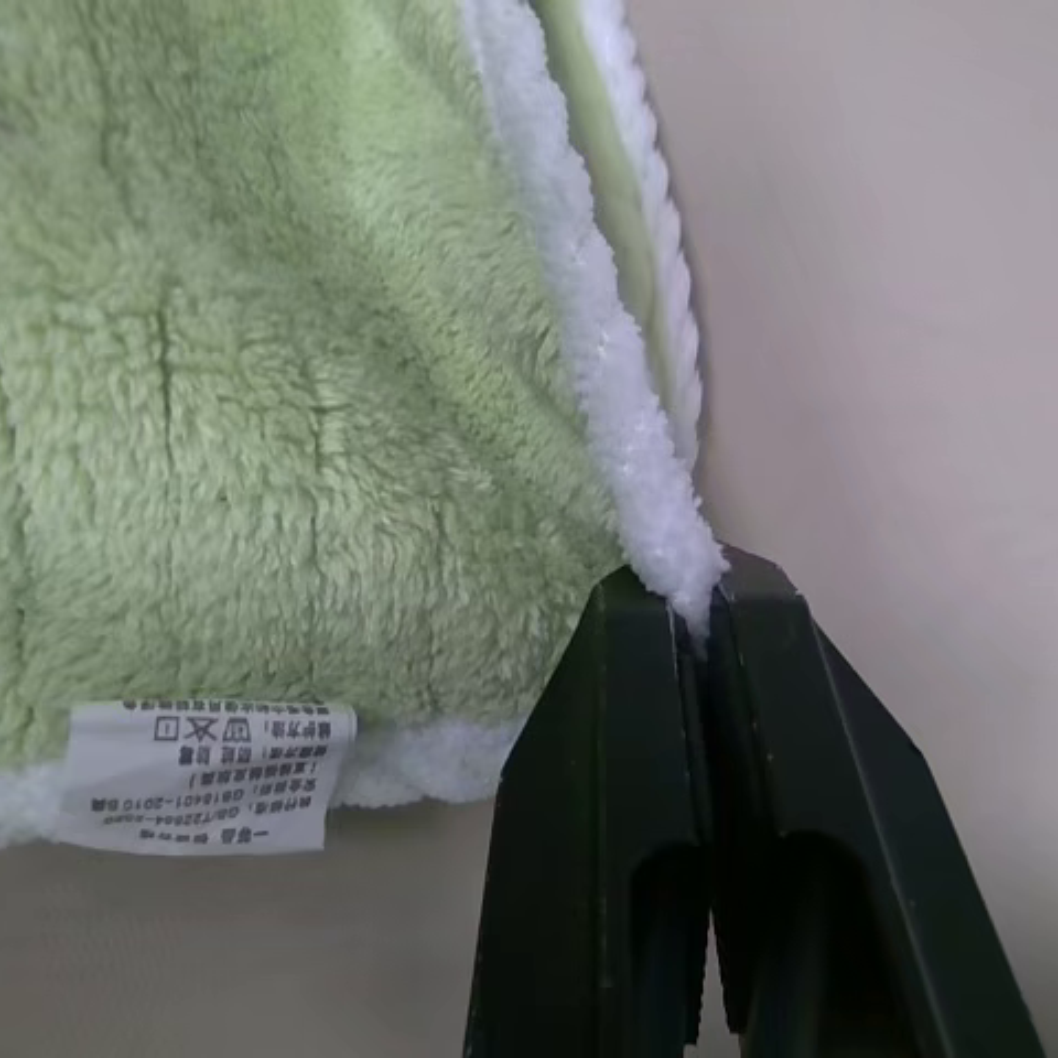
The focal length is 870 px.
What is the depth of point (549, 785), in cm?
6.4
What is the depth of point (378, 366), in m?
0.094
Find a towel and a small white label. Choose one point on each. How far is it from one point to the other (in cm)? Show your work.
Towel: pixel (294, 408), depth: about 8.8 cm
Small white label: pixel (197, 776), depth: about 8.0 cm
Offset in the image plane: about 3.6 cm
Depth offset = 8.8 - 8.0 = 0.8 cm
Total distance = sqrt(offset in the image plane^2 + depth offset^2) = sqrt(3.6^2 + 0.8^2) = 3.7 cm
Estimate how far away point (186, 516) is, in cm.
8.2
